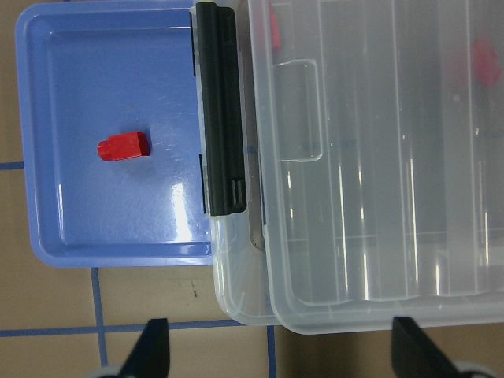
* **gap fingertips the red block at pixel (130, 145):** 0.358 m
